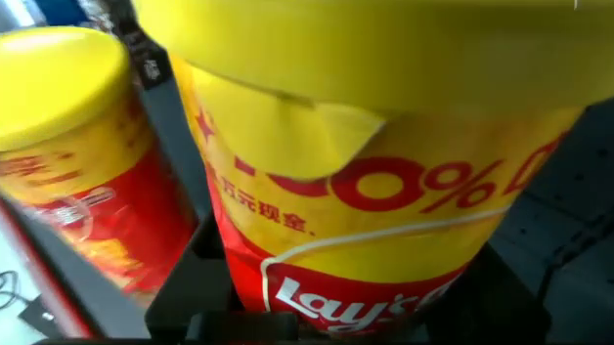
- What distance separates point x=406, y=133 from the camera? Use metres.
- 0.040 m
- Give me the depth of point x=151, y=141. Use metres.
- 0.145 m
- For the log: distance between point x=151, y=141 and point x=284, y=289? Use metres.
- 0.110 m
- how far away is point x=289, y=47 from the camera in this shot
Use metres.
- 0.036 m
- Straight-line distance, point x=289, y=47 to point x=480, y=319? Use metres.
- 0.073 m
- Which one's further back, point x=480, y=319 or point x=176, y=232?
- point x=176, y=232
